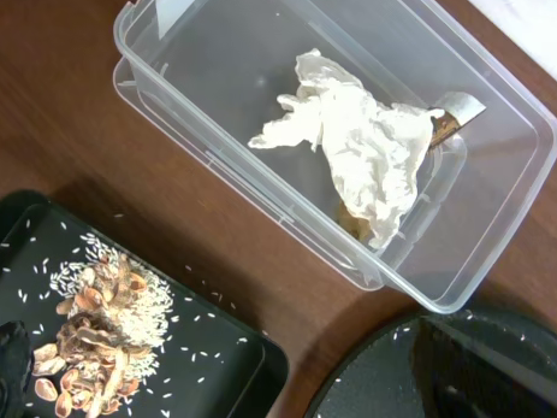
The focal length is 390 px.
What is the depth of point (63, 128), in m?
0.344
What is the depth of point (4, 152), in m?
0.334
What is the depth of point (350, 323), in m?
0.381
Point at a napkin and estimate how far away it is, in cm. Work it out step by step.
Position in the image: (350, 136)
Edge pixels: (281, 107), (417, 185)
Size in pixels = √((417 − 281)² + (185 − 107)²) = 157 px
Physical size ≈ 14.1 cm
Depth = focal length × physical size / size in pixels = 390 × 14.1 / 157 = 35.0 cm
